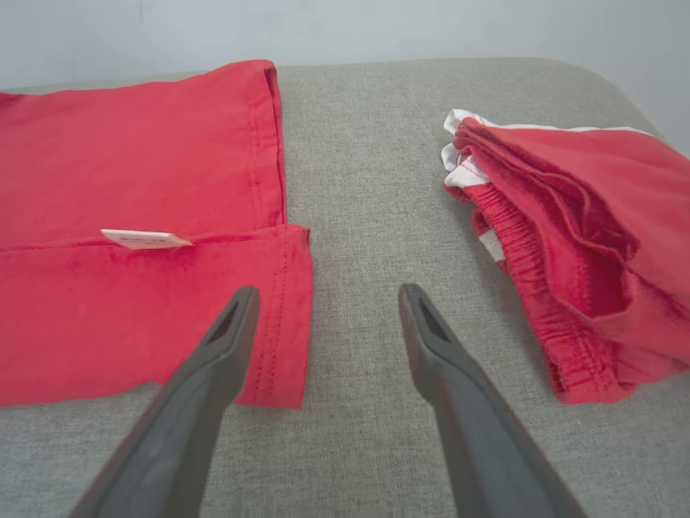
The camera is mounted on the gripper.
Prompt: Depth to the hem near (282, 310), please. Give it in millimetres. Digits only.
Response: 153

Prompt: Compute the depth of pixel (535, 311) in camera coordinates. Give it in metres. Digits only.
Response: 0.137

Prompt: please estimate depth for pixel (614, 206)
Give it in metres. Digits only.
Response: 0.116

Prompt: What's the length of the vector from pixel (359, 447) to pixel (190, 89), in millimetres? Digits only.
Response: 260

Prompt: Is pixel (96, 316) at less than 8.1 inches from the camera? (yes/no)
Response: yes

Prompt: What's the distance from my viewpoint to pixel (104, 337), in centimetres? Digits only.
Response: 14.8

